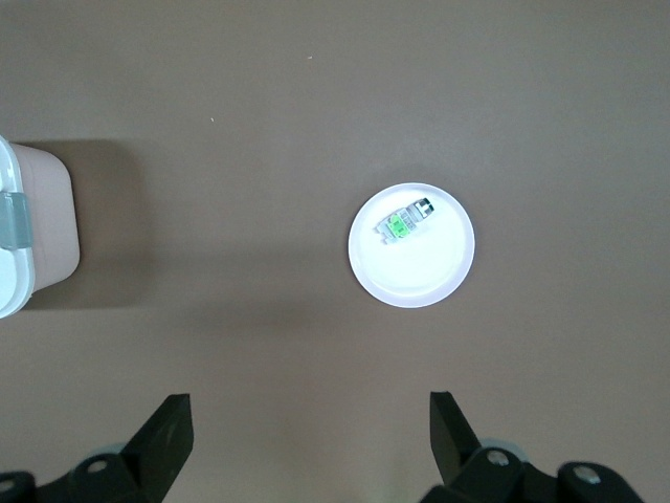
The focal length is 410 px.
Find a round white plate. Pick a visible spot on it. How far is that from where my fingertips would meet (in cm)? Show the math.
Where the fingertips would meet: pixel (310, 400), depth ≈ 16.4 cm
Round white plate: pixel (412, 271), depth ≈ 61.1 cm
Ahead = object depth - fingertip depth = 61.1 - 16.4 = 44.7 cm
Right of the fingertips ≈ 12.5 cm
Down from the fingertips ≈ -3.1 cm
Distance = √(ahead² + right² + down²) = √(44.7² + 12.5² + (-3.1)²) = 46.5 cm
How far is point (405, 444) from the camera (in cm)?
65.4
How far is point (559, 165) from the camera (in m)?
0.586
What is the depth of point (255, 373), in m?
0.644
